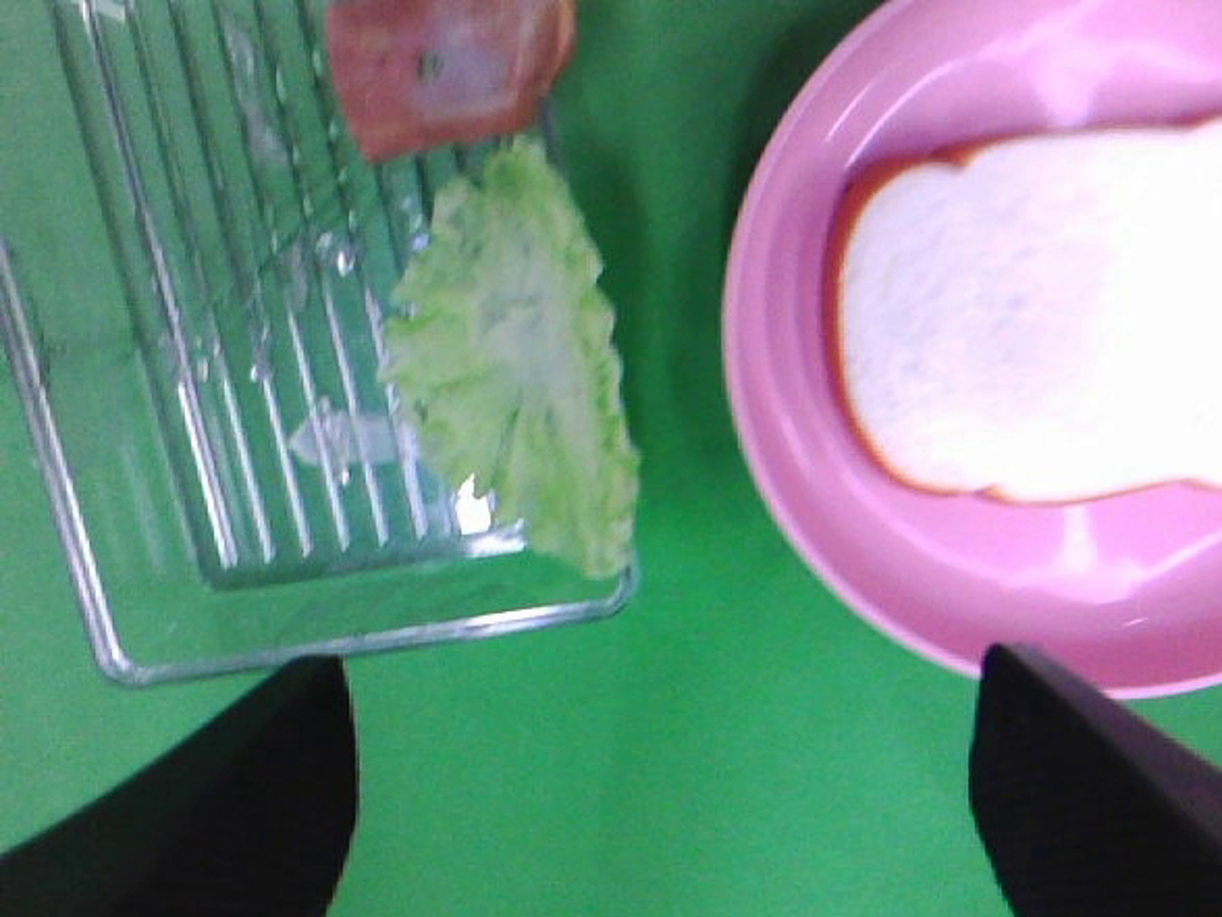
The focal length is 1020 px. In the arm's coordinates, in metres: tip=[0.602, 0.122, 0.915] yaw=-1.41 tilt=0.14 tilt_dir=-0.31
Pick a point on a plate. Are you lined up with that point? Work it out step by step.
Plate: pixel (1171, 587)
Where the gripper would land: (620, 484)
Error right in the picture ≈ 0.164 m
Error up in the picture ≈ -0.048 m
Picture right, in the arm's axes = (cos(yaw), sin(yaw)) = (cos(-1.41), sin(-1.41)) = (0.160, -0.987)
Picture up, in the arm's axes = (-sin(yaw), cos(yaw)) = (0.987, 0.160)
Move = error right × picture right + error up × picture up = 0.164 × (0.160, -0.987) + (-0.048) × (0.987, 0.160) = (-0.021, -0.170) m
Goal = tip + move = (0.602, 0.122) + (-0.021, -0.170) = (0.581, -0.048) m
Length of the move = √((-0.021)² + (-0.170)²) = 0.171 m
Lined up (within 0.02 m)? 0.171 ≥ 0.02, so no
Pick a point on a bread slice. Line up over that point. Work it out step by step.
Bread slice: pixel (1073, 317)
Where the gripper would land: (620, 484)
Error right in the picture ≈ 0.120 m
Error up in the picture ≈ 0.032 m
Picture right, in the arm's axes = (cos(yaw), sin(yaw)) = (cos(-1.41), sin(-1.41)) = (0.160, -0.987)
Picture up, in the arm's axes = (-sin(yaw), cos(yaw)) = (0.987, 0.160)
Move = error right × picture right + error up × picture up = 0.120 × (0.160, -0.987) + 0.032 × (0.987, 0.160) = (0.051, -0.113) m
Goal = tip + move = (0.602, 0.122) + (0.051, -0.113) = (0.653, 0.009) m
Length of the move = √(0.051² + (-0.113)²) = 0.124 m
Lined up before the move (within 0.02 m)? 0.124 ≥ 0.02, so no
